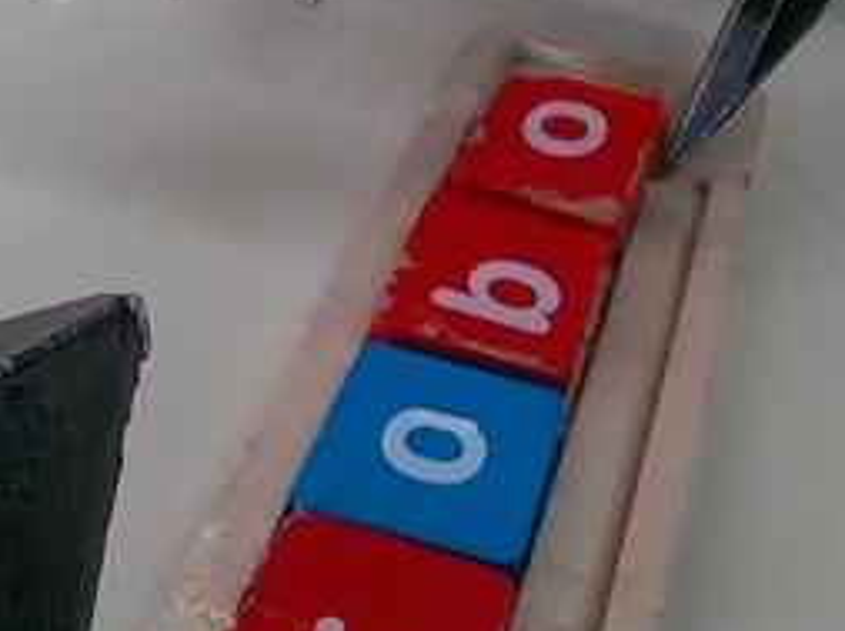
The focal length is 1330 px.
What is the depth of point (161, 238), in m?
0.207
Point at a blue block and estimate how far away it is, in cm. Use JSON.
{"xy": [435, 452], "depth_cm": 18.0}
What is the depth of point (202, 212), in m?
0.213
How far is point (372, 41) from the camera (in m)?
0.254
